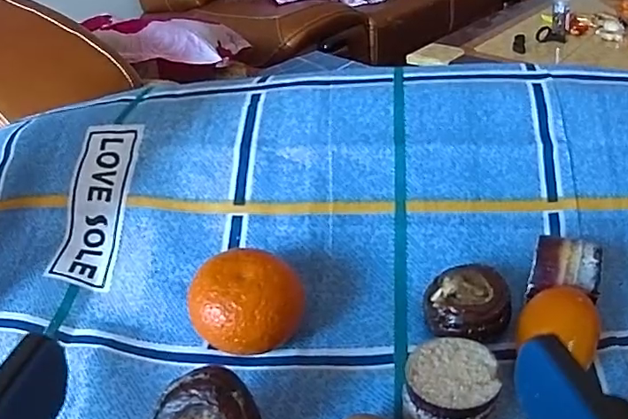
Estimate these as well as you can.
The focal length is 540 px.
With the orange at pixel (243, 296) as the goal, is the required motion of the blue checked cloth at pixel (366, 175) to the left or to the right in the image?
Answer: left
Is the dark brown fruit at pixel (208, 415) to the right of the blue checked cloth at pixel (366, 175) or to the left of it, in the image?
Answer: left
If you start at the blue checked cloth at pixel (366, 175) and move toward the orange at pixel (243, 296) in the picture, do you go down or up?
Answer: down
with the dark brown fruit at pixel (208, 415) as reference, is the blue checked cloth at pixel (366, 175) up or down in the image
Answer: up
